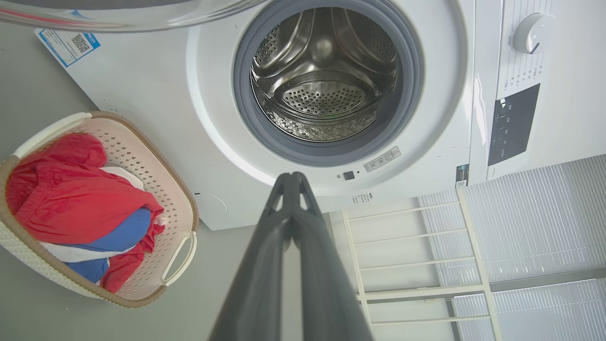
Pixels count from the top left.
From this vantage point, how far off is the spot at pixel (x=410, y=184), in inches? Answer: Somewhere near 21 in.
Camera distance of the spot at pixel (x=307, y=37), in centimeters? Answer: Roughly 72 cm.
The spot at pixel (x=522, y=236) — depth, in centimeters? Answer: It's 175 cm away.
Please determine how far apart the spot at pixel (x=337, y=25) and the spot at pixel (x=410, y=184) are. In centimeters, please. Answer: Estimated: 51 cm.
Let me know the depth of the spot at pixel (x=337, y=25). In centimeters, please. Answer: It's about 69 cm away.
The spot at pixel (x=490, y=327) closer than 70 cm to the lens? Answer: no
